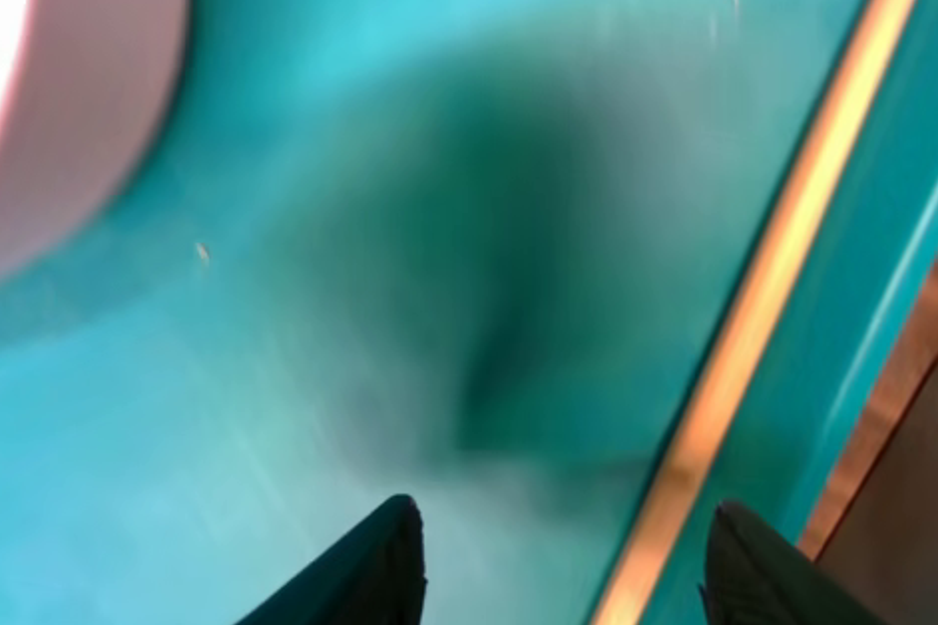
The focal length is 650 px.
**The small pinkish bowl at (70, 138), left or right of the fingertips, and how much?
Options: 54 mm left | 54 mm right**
54 mm left

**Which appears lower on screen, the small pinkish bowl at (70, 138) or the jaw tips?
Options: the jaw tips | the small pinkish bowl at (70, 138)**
the jaw tips

